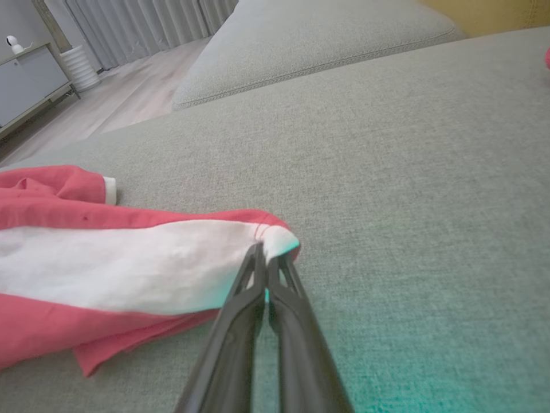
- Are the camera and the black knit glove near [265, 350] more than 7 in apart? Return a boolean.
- black knit glove not visible
- Locate any cloth and estimate the distance from the camera (inches).
- [40, 253], 5.1 in
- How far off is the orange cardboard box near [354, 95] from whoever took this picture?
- not in this picture
